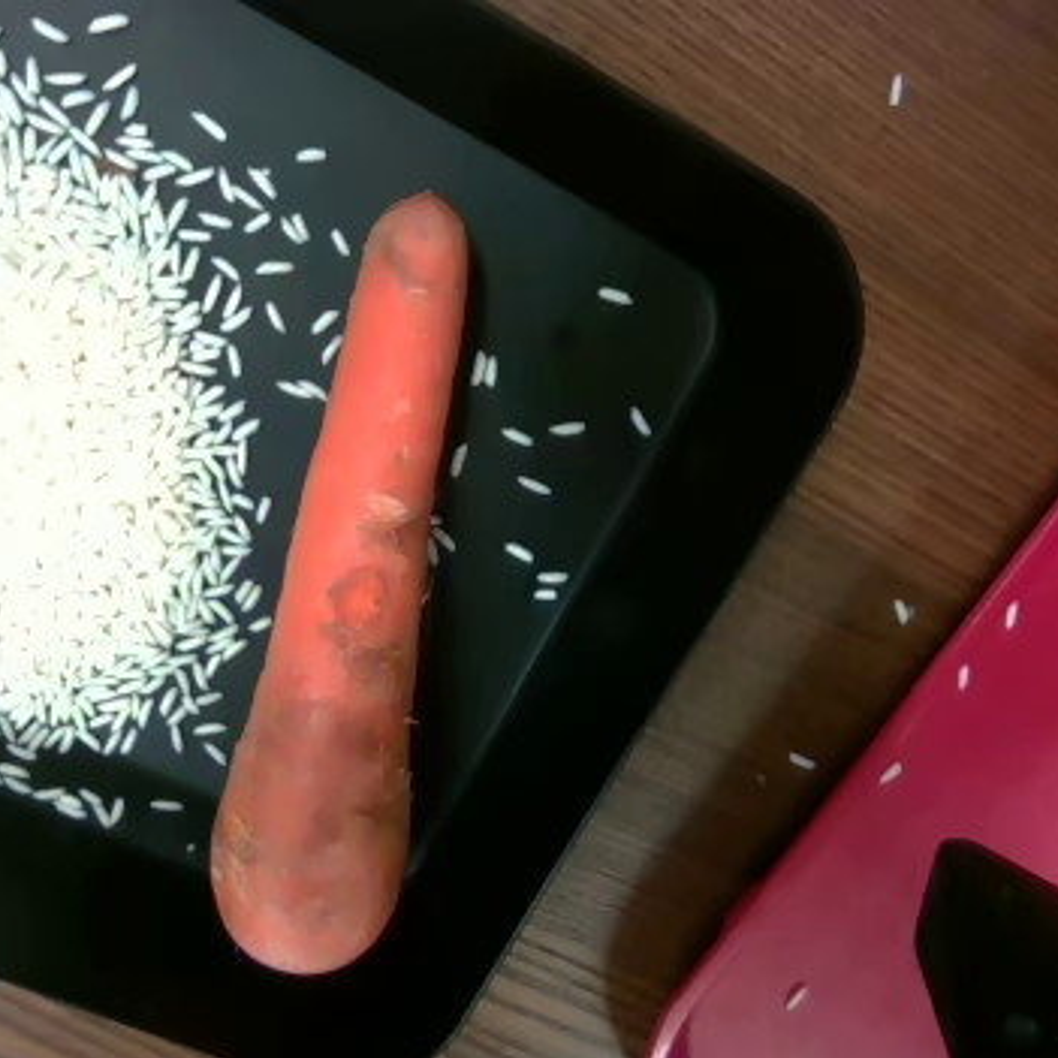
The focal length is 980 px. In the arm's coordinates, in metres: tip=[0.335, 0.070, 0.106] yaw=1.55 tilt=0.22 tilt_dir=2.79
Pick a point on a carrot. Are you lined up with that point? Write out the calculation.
Carrot: pixel (348, 604)
Spot straight below the gripper: (413, 605)
Offset right in the image ≈ -0.012 m
Offset up in the image ≈ 0.002 m
Image right, in the arm's axes = (cos(yaw), sin(yaw)) = (cos(1.55), sin(1.55)) = (0.021, 1.000)
Image up, in the arm's axes = (-sin(yaw), cos(yaw)) = (-1.000, 0.021)
Move = offset right × image right + offset up × image up = -0.012 × (0.021, 1.000) + 0.002 × (-1.000, 0.021) = (-0.002, -0.012) m
New position = tip + move = (0.335, 0.070) + (-0.002, -0.012) = (0.333, 0.058) m
Distance to move = √((-0.002)² + (-0.012)²) = 0.012 m
Lined up (within 0.02 m)? 0.012 < 0.02, so yes
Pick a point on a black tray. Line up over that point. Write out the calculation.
Black tray: pixel (697, 333)
Spot straight below the gripper: (413, 605)
Offset right in the image ≈ 0.058 m
Offset up in the image ≈ 0.051 m
Image right, in the arm's axes = (cos(yaw), sin(yaw)) = (cos(1.55), sin(1.55)) = (0.021, 1.000)
Image up, in the arm's axes = (-sin(yaw), cos(yaw)) = (-1.000, 0.021)
Move = offset right × image right + offset up × image up = 0.058 × (0.021, 1.000) + 0.051 × (-1.000, 0.021) = (-0.050, 0.059) m
New position = tip + move = (0.335, 0.070) + (-0.050, 0.059) = (0.285, 0.129) m
Distance to move = √((-0.050)² + 0.059²) = 0.077 m
Lined up before moving (within 0.02 m)? 0.077 ≥ 0.02, so no
